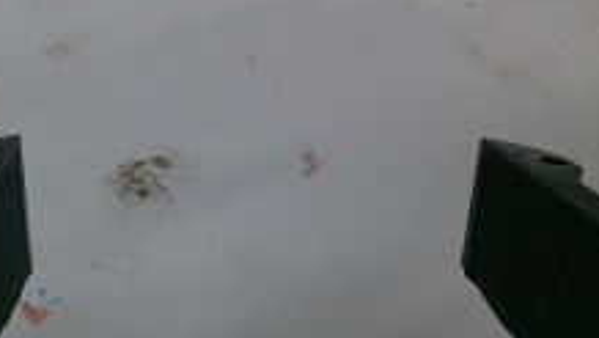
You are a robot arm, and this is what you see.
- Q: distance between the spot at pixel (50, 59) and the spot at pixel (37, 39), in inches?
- Approx. 0.6 in
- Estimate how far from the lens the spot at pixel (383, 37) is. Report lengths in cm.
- Approx. 25.8 cm
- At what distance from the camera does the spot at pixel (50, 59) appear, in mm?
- Approx. 222 mm
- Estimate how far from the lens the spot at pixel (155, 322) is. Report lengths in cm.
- Approx. 16.1 cm
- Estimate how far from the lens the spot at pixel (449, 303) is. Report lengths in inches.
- Approx. 7.1 in
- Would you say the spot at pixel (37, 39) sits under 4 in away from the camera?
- No
